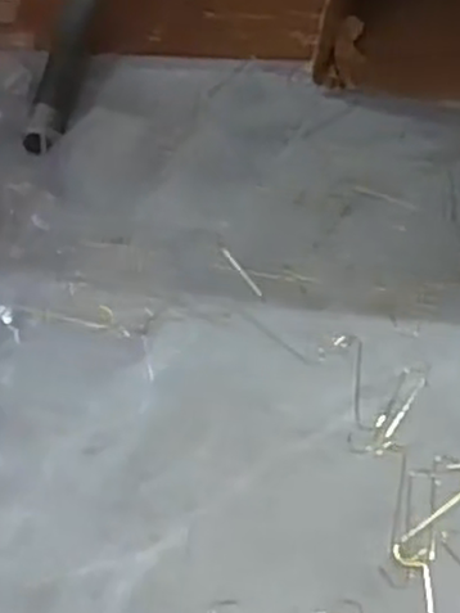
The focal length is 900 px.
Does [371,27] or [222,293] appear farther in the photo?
[371,27]

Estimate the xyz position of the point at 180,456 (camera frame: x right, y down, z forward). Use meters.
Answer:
(-0.025, 0.075, 0.451)

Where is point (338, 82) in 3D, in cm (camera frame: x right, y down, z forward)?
(7.7, -16.1, 65.7)

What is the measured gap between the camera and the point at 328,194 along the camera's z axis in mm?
590

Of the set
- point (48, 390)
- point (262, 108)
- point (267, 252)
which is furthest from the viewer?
point (262, 108)

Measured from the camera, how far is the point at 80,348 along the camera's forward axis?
502mm

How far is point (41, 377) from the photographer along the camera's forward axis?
489 mm

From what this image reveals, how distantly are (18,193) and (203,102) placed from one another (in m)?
0.162

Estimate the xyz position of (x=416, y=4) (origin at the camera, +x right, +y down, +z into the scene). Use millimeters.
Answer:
(142, -232, 707)

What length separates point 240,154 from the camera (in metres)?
0.620

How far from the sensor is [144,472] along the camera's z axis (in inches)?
17.55

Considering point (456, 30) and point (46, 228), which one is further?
point (456, 30)

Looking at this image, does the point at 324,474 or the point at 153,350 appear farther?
the point at 153,350

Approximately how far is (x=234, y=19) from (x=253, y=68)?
111mm

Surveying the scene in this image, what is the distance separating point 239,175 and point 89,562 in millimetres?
291

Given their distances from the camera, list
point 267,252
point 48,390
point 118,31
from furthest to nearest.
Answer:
1. point 118,31
2. point 267,252
3. point 48,390

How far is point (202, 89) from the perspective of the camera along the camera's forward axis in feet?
2.193

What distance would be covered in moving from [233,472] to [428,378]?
11.9cm

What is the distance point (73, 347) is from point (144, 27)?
14.26 inches

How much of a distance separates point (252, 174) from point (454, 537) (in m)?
0.282

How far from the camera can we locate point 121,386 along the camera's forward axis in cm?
48.6

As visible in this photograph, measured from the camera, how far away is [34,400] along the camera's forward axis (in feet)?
1.568

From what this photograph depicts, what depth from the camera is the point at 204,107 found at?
653 mm
